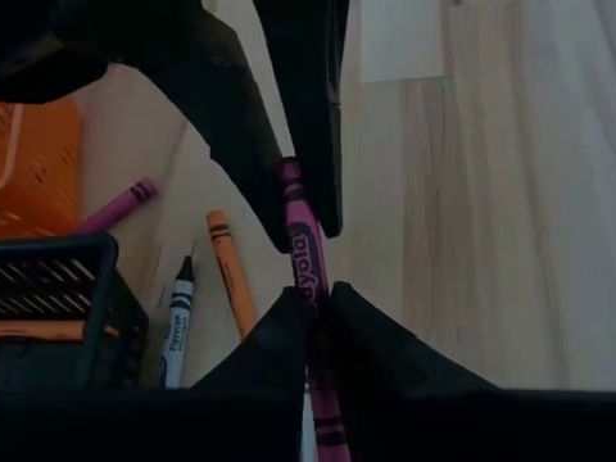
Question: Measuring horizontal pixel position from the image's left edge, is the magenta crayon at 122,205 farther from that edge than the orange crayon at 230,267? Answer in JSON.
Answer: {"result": "no"}

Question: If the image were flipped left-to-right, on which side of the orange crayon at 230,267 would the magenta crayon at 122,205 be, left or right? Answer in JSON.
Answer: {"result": "right"}

